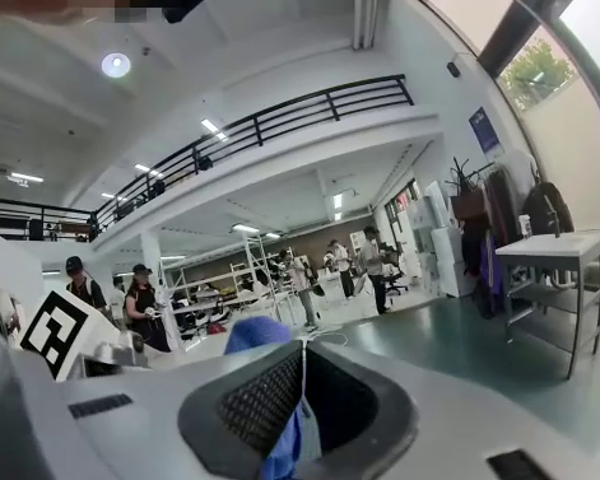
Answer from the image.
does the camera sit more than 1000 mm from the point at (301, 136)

Yes

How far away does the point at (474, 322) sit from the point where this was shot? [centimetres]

About 142.2 cm.

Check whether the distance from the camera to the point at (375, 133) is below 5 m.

Yes

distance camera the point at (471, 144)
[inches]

Estimated at 67.1 in.

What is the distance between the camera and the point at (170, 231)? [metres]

Approximately 4.163 m.

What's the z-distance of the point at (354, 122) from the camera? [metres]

The camera is 2.380 m from the point at (354, 122).

